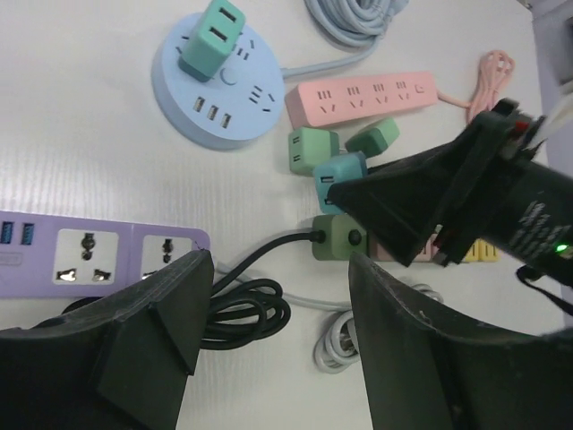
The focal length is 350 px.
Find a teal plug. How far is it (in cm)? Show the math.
Location: (213, 36)
Edges: (193, 28), (231, 52)
Size in pixels = √((231 - 193)² + (52 - 28)²) = 45 px
Real size ≈ 2.8 cm
Depth = focal length · real size / size in pixels = 350 · 2.8 / 45 = 21.8 cm
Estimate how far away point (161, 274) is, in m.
0.110
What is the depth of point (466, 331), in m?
0.067
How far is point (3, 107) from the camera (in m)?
0.224
